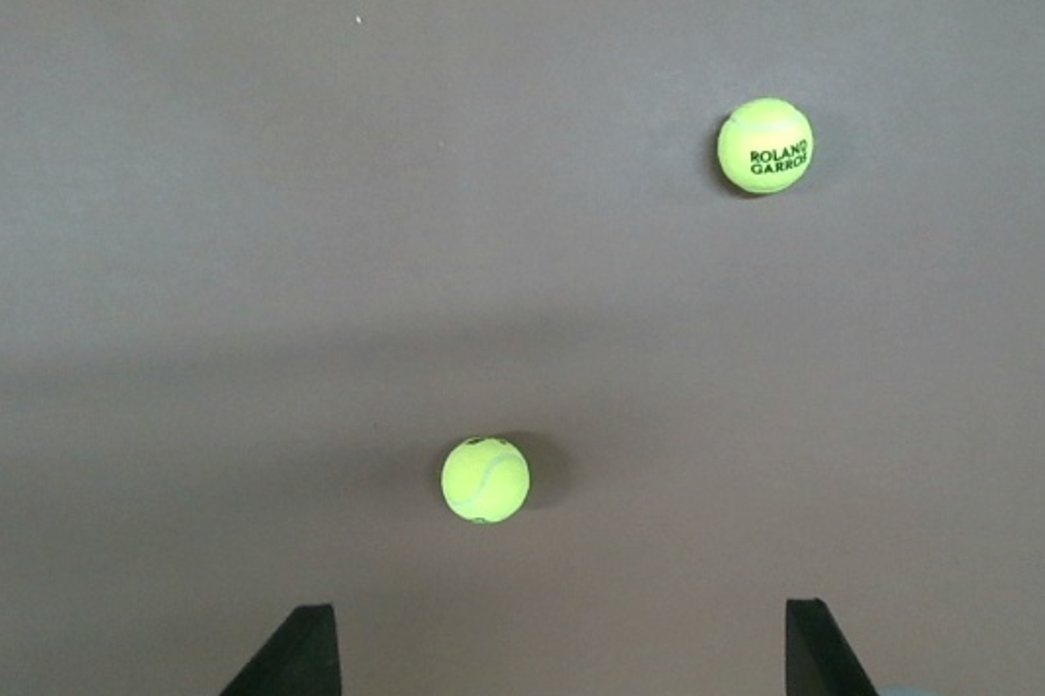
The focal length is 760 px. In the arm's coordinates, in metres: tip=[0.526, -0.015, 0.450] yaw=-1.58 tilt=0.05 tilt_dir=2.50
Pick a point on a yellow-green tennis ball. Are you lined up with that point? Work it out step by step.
Yellow-green tennis ball: pixel (767, 146)
Going straight down, the gripper lands at: (611, 321)
Error right in the picture ≈ 0.113 m
Error up in the picture ≈ 0.132 m
Picture right, in the arm's axes = (cos(yaw), sin(yaw)) = (cos(-1.58), sin(-1.58)) = (-0.009, -1.000)
Picture up, in the arm's axes = (-sin(yaw), cos(yaw)) = (1.000, -0.009)
Move = error right × picture right + error up × picture up = 0.113 × (-0.009, -1.000) + 0.132 × (1.000, -0.009) = (0.131, -0.114) m
Goal = tip + move = (0.526, -0.015) + (0.131, -0.114) = (0.657, -0.129) m
Distance to move = √(0.131² + (-0.114)²) = 0.174 m
Lined up (within 0.02 m)? 0.174 ≥ 0.02, so no
